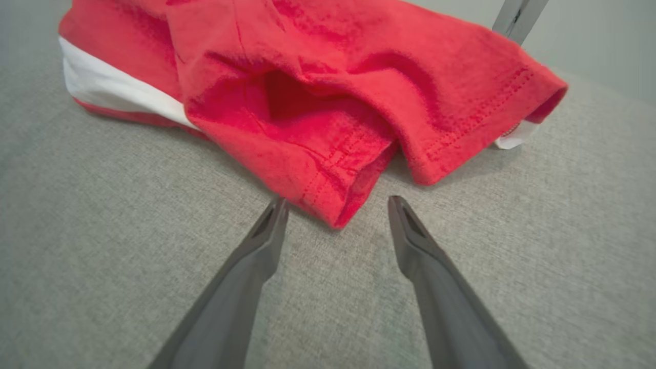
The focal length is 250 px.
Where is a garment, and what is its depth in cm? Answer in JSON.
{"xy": [318, 77], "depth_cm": 11.8}
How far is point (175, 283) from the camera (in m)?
0.110
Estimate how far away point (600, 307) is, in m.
0.107
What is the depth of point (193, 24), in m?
0.128
